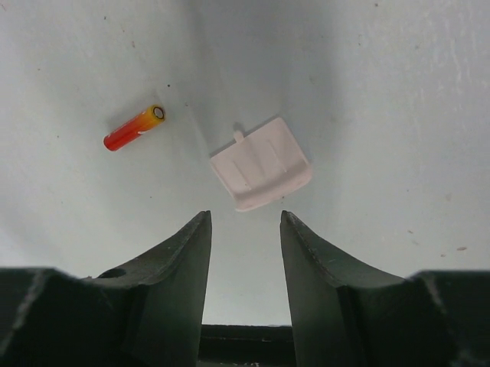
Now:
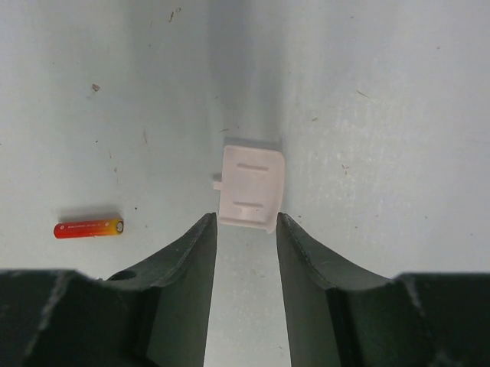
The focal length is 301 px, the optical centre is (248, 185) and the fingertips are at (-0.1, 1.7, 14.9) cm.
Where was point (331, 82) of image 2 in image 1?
out of view
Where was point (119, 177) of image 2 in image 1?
[140, 51]
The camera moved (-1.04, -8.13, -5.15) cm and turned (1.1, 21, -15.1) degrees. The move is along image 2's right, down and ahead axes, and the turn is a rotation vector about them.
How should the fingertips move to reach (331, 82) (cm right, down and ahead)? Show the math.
Match in image 1: out of view, so can't triangulate
Estimated depth ≈ 15.1 cm
Right of the camera = (x - centre x) · depth / focal length = (331 - 248) · 15.1 / 301 = 4.2 cm
Down from the camera = (y - centre y) · depth / focal length = (82 - 185) · 15.1 / 301 = -5.2 cm
From the fingertips = (right, down, depth) - fingertips = (4.2, -5.2, 15.1) - (-0.1, 1.7, 14.9) = (4.3, -6.9, 0.2) cm
Between the fingers? no
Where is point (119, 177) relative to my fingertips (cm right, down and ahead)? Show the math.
Match in image 1: (140, 51)
Lens distortion: small
With the camera's turn undone = (140, 51) rotated by (-1.1, -21, 15.1) degrees = (44, -13)
Parallax in y = -13 - 177 = -190 px
Pixels from centre = -13 - 185 = -198 px
Depth = (focal length · move down - pixels from centre · move ahead) / parallax = (301 · (-8.13) - (-198) · (-5.15)) / (-190) = (-2447.13 - 1019.7) / (-190) = -3466.83 / (-190) = 18.2 cm
Right of the camera = (x - centre x) · depth / focal length = (119 - 248) · 18.2 / 301 = -7.8 cm
Down from the camera = (y - centre y) · depth / focal length = (177 - 185) · 18.2 / 301 = -0.5 cm
From the fingertips = (right, down, depth) - fingertips = (-7.8, -0.5, 18.2) - (-0.1, 1.7, 14.9) = (-7.7, -2.2, 3.3) cm
Between the fingers? no
